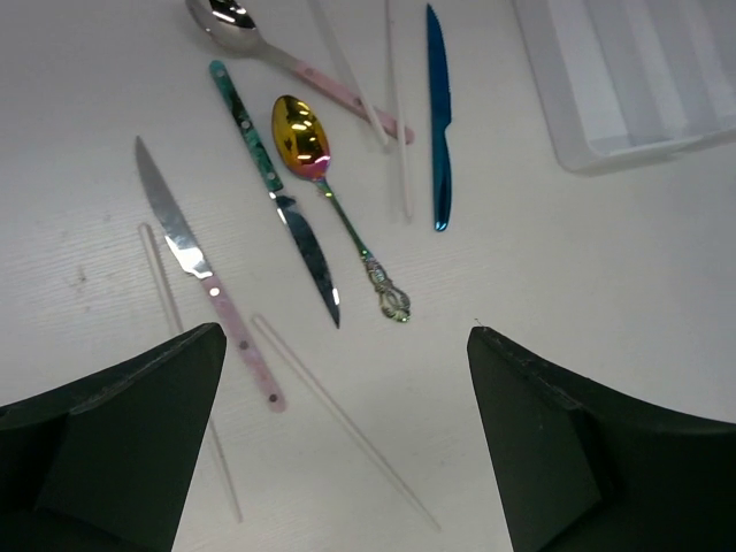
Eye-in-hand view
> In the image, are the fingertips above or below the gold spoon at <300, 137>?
Below
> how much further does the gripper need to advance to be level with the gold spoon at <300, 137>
Around 0.223 meters
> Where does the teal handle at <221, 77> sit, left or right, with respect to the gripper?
Left
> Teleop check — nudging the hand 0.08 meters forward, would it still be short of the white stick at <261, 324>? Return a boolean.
True
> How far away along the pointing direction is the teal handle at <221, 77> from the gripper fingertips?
Around 0.269 meters
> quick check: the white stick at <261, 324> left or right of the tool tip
Left
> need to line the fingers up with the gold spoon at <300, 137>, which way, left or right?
Left
